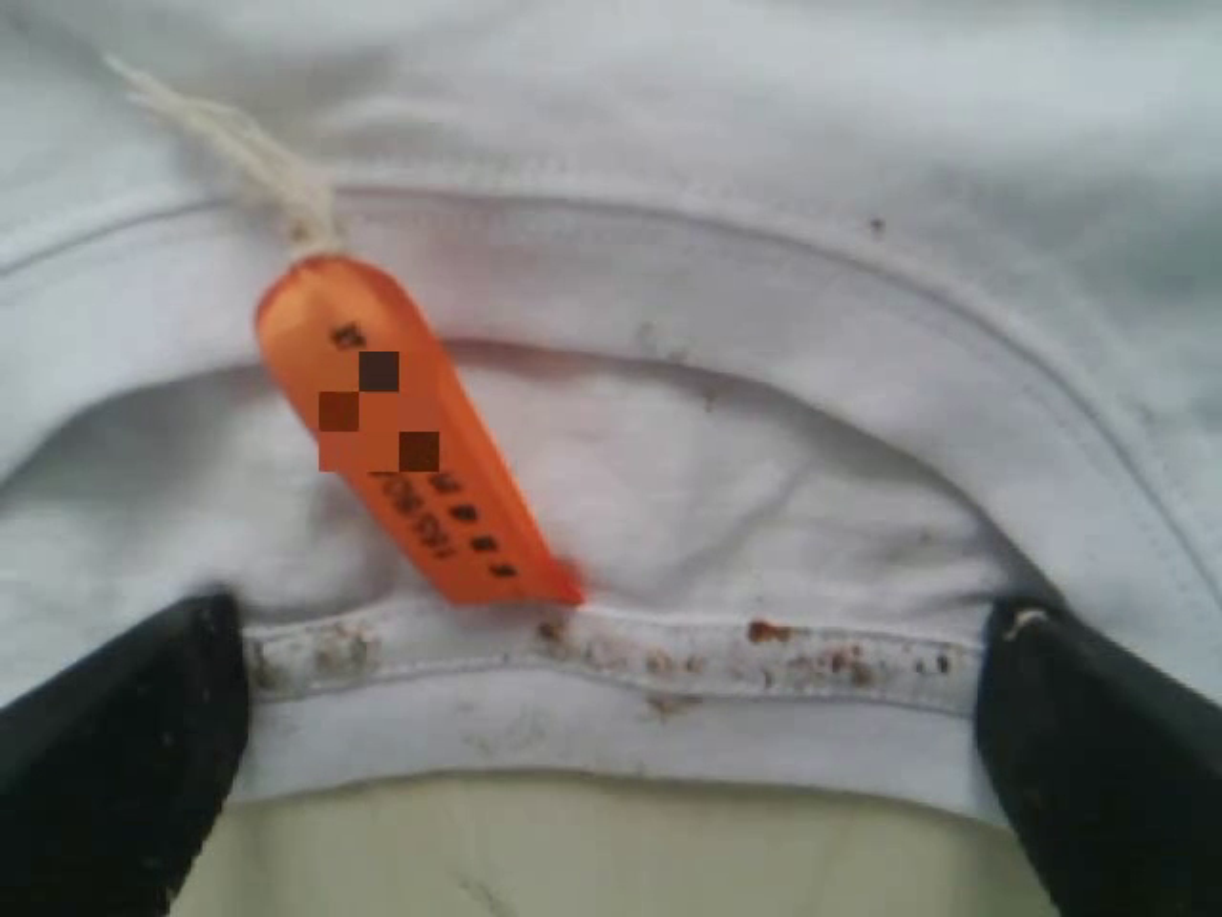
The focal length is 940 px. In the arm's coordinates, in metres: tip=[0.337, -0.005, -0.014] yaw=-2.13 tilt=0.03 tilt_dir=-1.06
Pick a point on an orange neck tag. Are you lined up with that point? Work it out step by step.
Orange neck tag: at (411, 440)
Spot straight below the gripper: (619, 641)
Error right in the picture ≈ -0.024 m
Error up in the picture ≈ 0.032 m
Picture right, in the arm's axes = (cos(yaw), sin(yaw)) = (cos(-2.13), sin(-2.13)) = (-0.531, -0.848)
Picture up, in the arm's axes = (-sin(yaw), cos(yaw)) = (0.848, -0.531)
Move = error right * picture right + error up * picture up = -0.024 * (-0.531, -0.848) + 0.032 * (0.848, -0.531) = (0.040, 0.003) m
Goal = tip + move = (0.337, -0.005) + (0.040, 0.003) = (0.377, -0.002) m
Length of the move = sqrt(0.040^2 + 0.003^2) = 0.040 m
Lined up (within 0.02 m)? 0.040 >= 0.02, so no
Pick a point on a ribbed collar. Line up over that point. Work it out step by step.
Ribbed collar: at (650, 669)
Spot straight below the gripper: (619, 641)
Error right in the picture ≈ 0.004 m
Error up in the picture ≈ -0.005 m
Picture right, in the arm's axes = (cos(yaw), sin(yaw)) = (cos(-2.13), sin(-2.13)) = (-0.531, -0.848)
Picture up, in the arm's axes = (-sin(yaw), cos(yaw)) = (0.848, -0.531)
Move = error right * picture right + error up * picture up = 0.004 * (-0.531, -0.848) + (-0.005) * (0.848, -0.531) = (-0.006, -0.001) m
Goal = tip + move = (0.337, -0.005) + (-0.006, -0.001) = (0.331, -0.006) m
Length of the move = sqrt((-0.006)^2 + (-0.001)^2) = 0.006 m
Lined up to begin with (within 0.02 m)? 0.006 < 0.02, so yes
